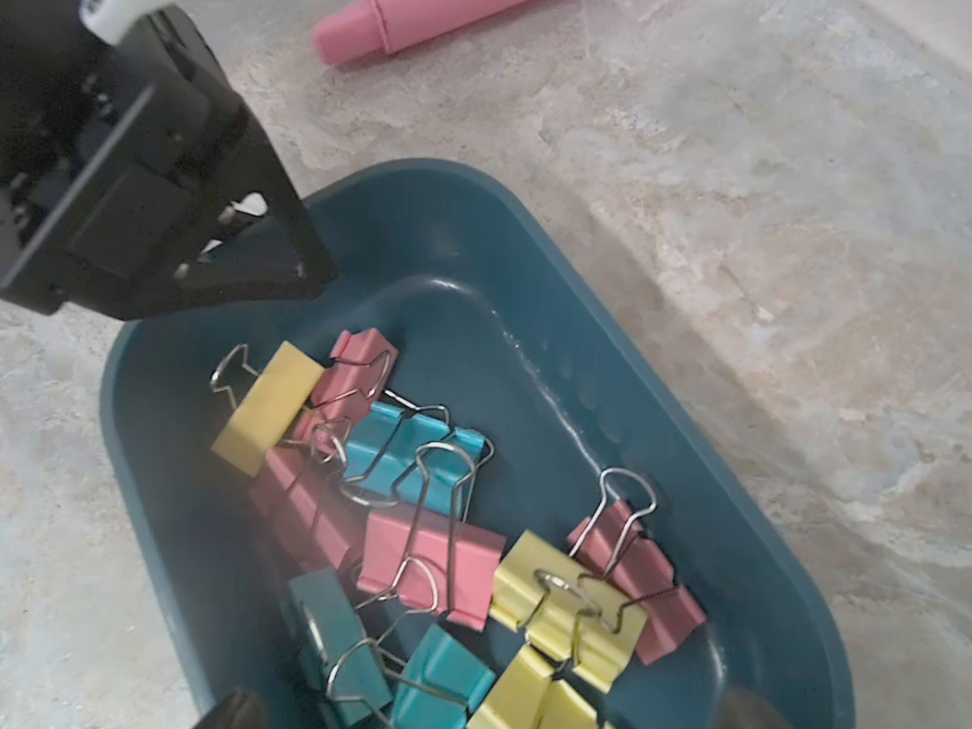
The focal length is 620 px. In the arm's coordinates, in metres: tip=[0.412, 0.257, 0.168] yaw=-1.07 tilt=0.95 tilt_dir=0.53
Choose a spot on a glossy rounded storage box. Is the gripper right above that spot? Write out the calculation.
Glossy rounded storage box: pixel (761, 544)
Spot straight below the gripper: (502, 717)
Offset right in the image ≈ 0.077 m
Offset up in the image ≈ 0.043 m
Image right, in the arm's axes = (cos(yaw), sin(yaw)) = (cos(-1.07), sin(-1.07)) = (0.480, -0.877)
Image up, in the arm's axes = (-sin(yaw), cos(yaw)) = (0.877, 0.480)
Move = offset right × image right + offset up × image up = 0.077 × (0.480, -0.877) + 0.043 × (0.877, 0.480) = (0.075, -0.047) m
New position = tip + move = (0.412, 0.257) + (0.075, -0.047) = (0.487, 0.210) m
Distance to move = √(0.075² + (-0.047)²) = 0.089 m
Lined up (within 0.02 m)? 0.089 ≥ 0.02, so no
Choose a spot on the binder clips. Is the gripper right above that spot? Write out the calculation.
Binder clips: pixel (434, 564)
Spot straight below the gripper: (502, 717)
Offset right in the image ≈ -0.026 m
Offset up in the image ≈ 0.048 m
Image right, in the arm's axes = (cos(yaw), sin(yaw)) = (cos(-1.07), sin(-1.07)) = (0.480, -0.877)
Image up, in the arm's axes = (-sin(yaw), cos(yaw)) = (0.877, 0.480)
Move = offset right × image right + offset up × image up = -0.026 × (0.480, -0.877) + 0.048 × (0.877, 0.480) = (0.030, 0.046) m
New position = tip + move = (0.412, 0.257) + (0.030, 0.046) = (0.442, 0.303) m
Distance to move = √(0.030² + 0.046²) = 0.055 m
Lined up (within 0.02 m)? 0.055 ≥ 0.02, so no
